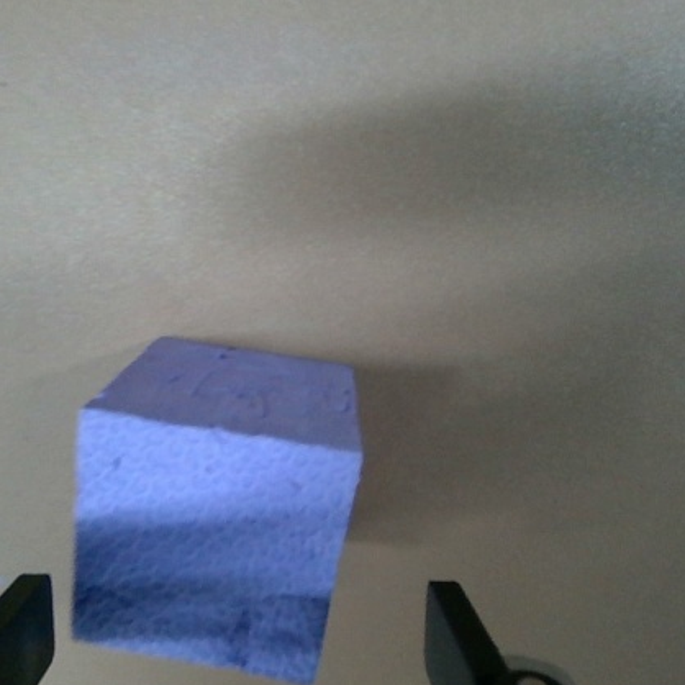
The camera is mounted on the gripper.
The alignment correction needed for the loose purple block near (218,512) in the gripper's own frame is 0.1 in to the left and 1.4 in up.
